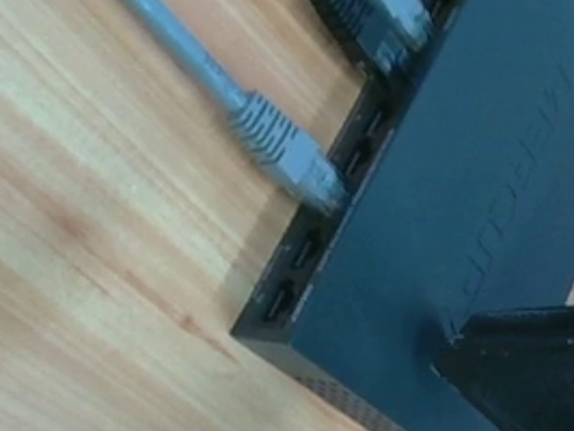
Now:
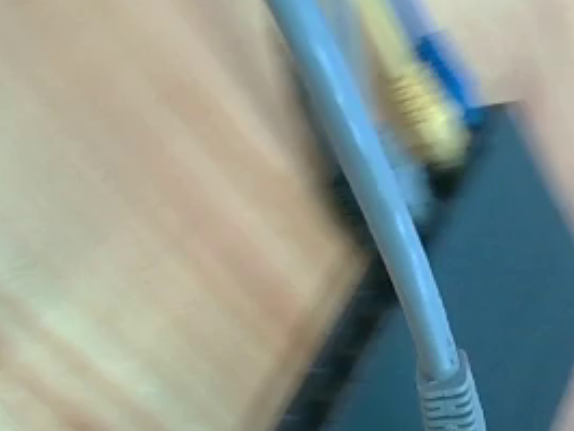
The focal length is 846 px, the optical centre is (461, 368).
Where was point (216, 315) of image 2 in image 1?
[206, 117]
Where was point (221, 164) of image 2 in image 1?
out of view
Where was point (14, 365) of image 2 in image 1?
out of view
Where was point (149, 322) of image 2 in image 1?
[133, 118]
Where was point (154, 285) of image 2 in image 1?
[135, 80]
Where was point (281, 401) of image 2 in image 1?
[282, 214]
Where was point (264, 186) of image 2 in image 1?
out of view
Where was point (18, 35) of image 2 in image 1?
out of view
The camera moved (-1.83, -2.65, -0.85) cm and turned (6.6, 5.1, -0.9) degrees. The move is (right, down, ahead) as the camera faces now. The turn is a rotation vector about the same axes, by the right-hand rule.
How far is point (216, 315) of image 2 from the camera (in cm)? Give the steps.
Same point in image 1: (206, 117)
Lens distortion: small
Corrected for the turn = (206, 117) rotated by (-6.6, -5.1, 0.9) degrees = (133, 209)
Parallax in y = 209 - 315 = -106 px
Pixels from centre = 209 - 368 = -159 px
Depth = (focal length × move down - pixels from centre × move ahead) / parallax = (846 × (-2.65) - (-159) × (-0.85)) / (-106) = (-2241.9 - 135.15) / (-106) = -2377.05 / (-106) = 22.4 cm
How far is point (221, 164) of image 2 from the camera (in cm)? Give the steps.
Same point in image 1: out of view, so can't triangulate
Depth ≈ 21.9 cm
